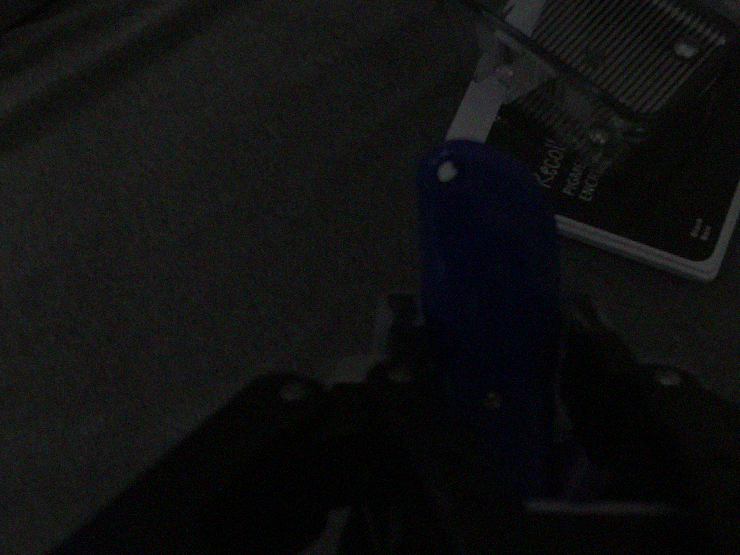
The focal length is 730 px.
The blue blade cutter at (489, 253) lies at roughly 5.6 inches from the camera.
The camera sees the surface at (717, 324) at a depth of 11.6 inches.
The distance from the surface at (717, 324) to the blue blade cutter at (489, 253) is 7.6 inches.
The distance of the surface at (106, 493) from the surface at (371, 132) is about 8.0 inches.
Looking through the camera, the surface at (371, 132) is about 13.5 inches away.
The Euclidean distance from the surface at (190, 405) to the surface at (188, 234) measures 3.2 inches.
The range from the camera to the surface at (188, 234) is 13.6 inches.
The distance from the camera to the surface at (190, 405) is 12.8 inches.
